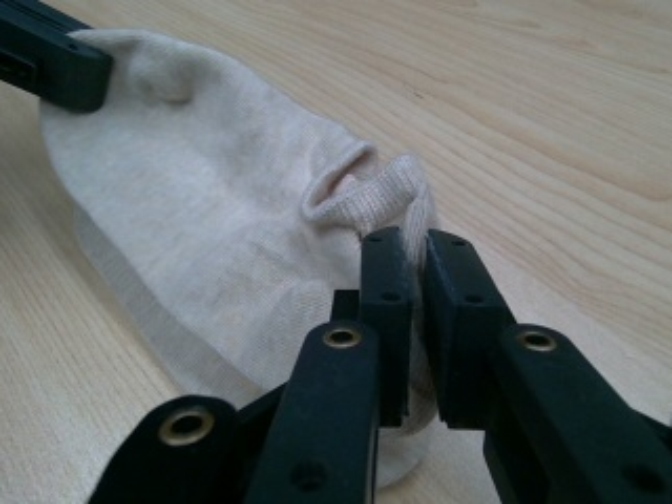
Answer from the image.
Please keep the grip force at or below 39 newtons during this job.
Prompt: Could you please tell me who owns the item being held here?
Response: I'm sorry, but the photo can't show who owns it.

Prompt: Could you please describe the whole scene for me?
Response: A pale beige, sock-like piece of knit fabric lies over a light wood-grain surface. Black gripper jaws in the foreground pinch its ribbed end, while another black gripper part is at the far end in the upper left.

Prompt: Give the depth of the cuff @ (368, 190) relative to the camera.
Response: roughly 0.123 m

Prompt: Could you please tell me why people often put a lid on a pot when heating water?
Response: A lid keeps heat in, so the water boils sooner.

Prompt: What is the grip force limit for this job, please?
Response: 39 newtons

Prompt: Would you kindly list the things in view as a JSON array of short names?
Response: ["pale beige sock-like knit item", "black gripper in the foreground", "black gripper part at the upper left", "light wood-grain surface"]

